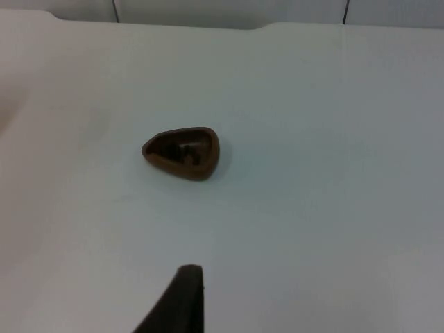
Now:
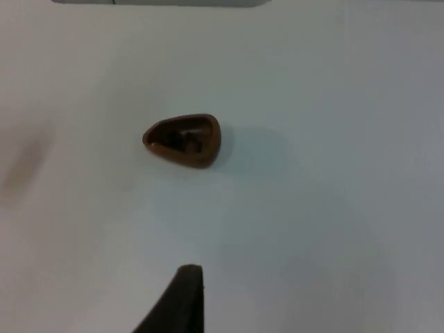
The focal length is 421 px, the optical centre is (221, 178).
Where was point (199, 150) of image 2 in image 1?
[197, 163]
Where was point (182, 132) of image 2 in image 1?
[181, 145]
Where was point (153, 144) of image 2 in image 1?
[152, 155]
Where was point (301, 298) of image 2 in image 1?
[296, 312]
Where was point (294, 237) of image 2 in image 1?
[290, 251]
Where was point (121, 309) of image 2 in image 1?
[112, 318]
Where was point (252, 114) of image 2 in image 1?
[250, 131]
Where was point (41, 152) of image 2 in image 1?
[39, 160]
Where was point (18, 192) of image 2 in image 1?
[13, 198]
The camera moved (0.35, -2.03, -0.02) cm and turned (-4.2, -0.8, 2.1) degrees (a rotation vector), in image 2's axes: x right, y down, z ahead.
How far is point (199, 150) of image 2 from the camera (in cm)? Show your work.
In image 1: (197, 163)
Lens distortion: small
Without the rotation = (197, 163) rotated by (4.2, 0.8, -2.1) degrees = (202, 133)
Disparity in y = 133 - 150 = -17 px
Pixels from centre = 133 - 178 = -45 px
Depth = (focal length * move down - pixels from centre * move ahead) / disparity = (421 * (-2.03) - (-45) * (-0.02)) / (-17) = (-854.63 - 0.9) / (-17) = -855.53 / (-17) = 50.3 cm
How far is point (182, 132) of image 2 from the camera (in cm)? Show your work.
In image 1: (181, 145)
Lens distortion: small
Without the rotation = (181, 145) rotated by (4.2, 0.8, -2.1) degrees = (185, 115)
Disparity in y = 115 - 132 = -17 px
Pixels from centre = 115 - 178 = -63 px
Depth = (focal length * move down - pixels from centre * move ahead) / disparity = (421 * (-2.03) - (-63) * (-0.02)) / (-17) = (-854.63 - 1.26) / (-17) = -855.89 / (-17) = 50.3 cm
